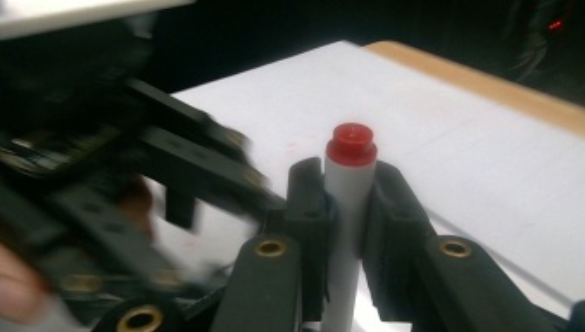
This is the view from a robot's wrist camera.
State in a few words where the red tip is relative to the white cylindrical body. On top of it
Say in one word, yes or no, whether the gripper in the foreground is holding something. Yes
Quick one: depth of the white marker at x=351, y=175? 8.4 cm
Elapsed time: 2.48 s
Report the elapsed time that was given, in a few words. 2.48 s
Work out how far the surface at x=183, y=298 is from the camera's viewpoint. 10.9 cm
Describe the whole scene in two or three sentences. Black gripper jaws with brass-coloured rings hold an upright white marker-like object with a red end. Behind it is a white surface with a light wood-coloured edge, and the background is dark. Another dark mechanical arm or gripper appears blurry on the left, with part of a hand at the lower left edge.
